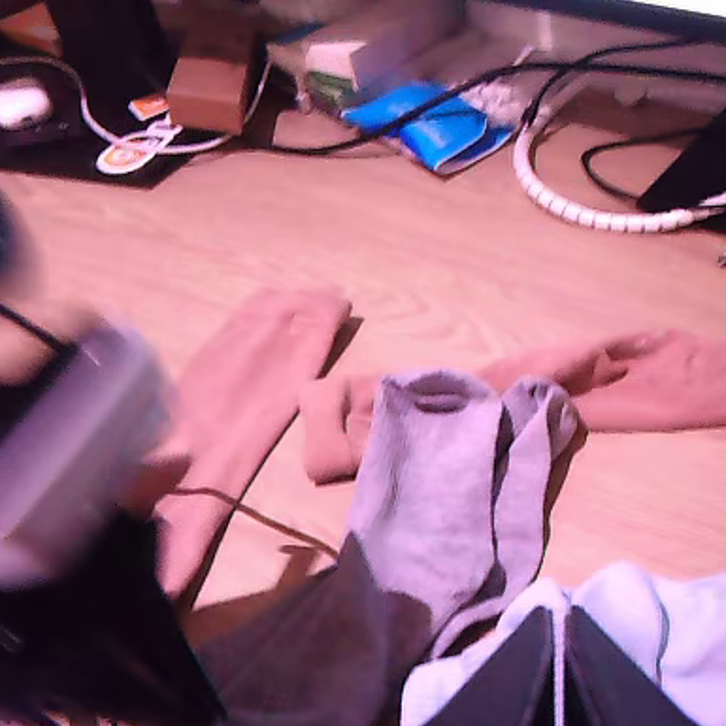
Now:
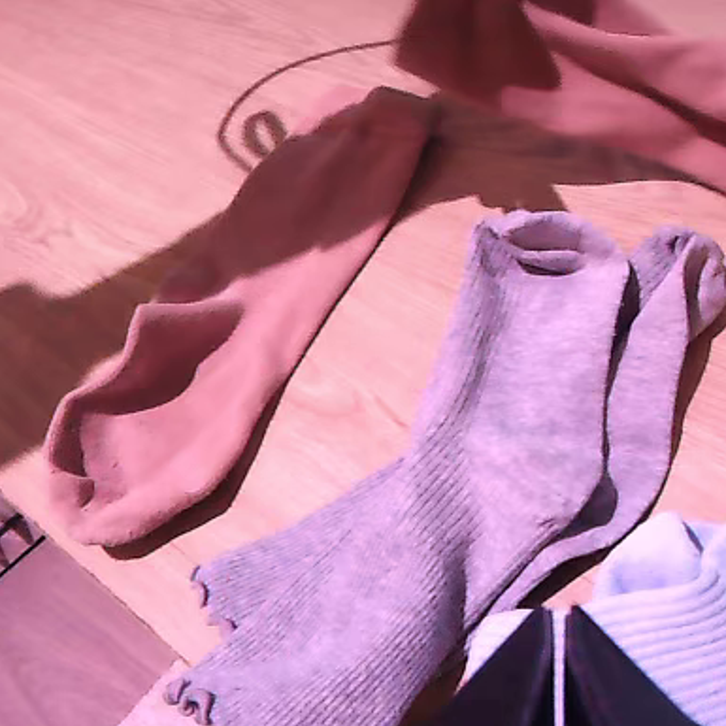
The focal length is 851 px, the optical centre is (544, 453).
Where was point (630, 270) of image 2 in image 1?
[503, 409]
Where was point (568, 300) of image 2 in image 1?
[457, 432]
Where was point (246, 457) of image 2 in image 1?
[201, 573]
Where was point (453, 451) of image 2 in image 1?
[380, 550]
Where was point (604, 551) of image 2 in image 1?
[499, 614]
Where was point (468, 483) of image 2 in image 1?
[394, 572]
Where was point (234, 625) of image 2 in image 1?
hidden
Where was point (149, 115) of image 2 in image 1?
[95, 313]
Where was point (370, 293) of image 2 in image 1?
[299, 442]
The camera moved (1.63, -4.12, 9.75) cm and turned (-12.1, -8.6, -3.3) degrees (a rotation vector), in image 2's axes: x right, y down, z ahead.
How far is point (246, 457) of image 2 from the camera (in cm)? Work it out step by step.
In image 1: (201, 573)
Lens distortion: small
With the camera's turn undone = (201, 573) rotated by (12.1, 8.6, 3.3) degrees = (343, 375)
Disparity in x = 343 - 246 = 97 px
Pixels from centre = 343 - 544 = -201 px
Depth = (focal length × move right - pixels from centre × move ahead) / disparity = (851 × 1.63 - (-201) × 9.75) / 97 = (1387.13 - (-1959.75)) / 97 = 3346.88 / 97 = 34.5 cm
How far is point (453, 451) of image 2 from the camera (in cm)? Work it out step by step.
In image 1: (380, 550)
Lens distortion: small
With the camera's turn undone = (380, 550) rotated by (12.1, 8.6, 3.3) degrees = (510, 363)
Disparity in y = 363 - 451 = -88 px
Pixels from centre = 363 - 453 = -90 px
Depth = (focal length × move down - pixels from centre × move ahead) / disparity = (851 × (-4.12) - (-90) × 9.75) / (-88) = (-3506.12 - (-877.5)) / (-88) = -2628.62 / (-88) = 29.9 cm
